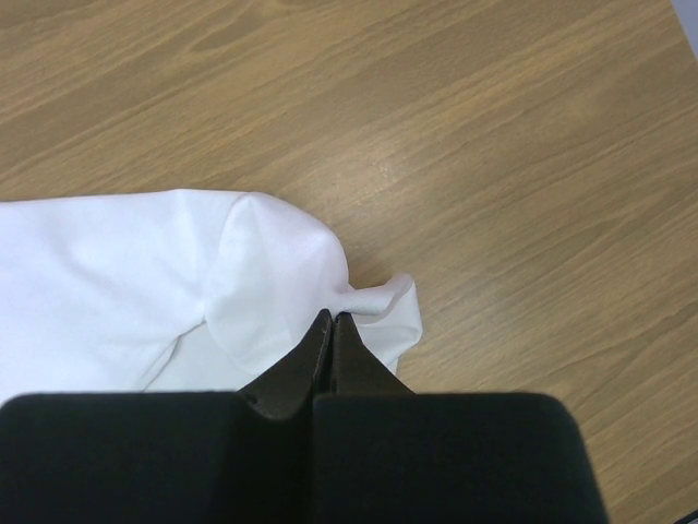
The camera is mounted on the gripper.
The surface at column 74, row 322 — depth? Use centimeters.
Close to 23cm.
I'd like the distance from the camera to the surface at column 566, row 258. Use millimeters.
267mm.
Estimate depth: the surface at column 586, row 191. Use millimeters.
The depth is 267mm.
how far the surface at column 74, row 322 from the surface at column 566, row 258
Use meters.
Roughly 0.29m.
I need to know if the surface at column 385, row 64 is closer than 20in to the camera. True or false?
true
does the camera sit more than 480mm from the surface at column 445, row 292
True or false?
false
